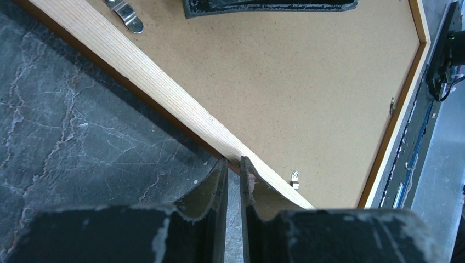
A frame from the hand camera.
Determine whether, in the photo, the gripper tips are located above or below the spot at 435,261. above
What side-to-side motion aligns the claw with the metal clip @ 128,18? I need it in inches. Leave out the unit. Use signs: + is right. -2.0
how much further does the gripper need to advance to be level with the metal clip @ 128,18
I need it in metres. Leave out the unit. 0.034
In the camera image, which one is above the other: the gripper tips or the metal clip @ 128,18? the metal clip @ 128,18
